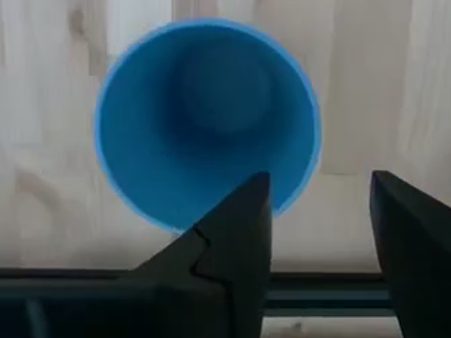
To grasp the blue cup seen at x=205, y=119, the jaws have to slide left.
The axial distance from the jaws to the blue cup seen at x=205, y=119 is fifteen centimetres.
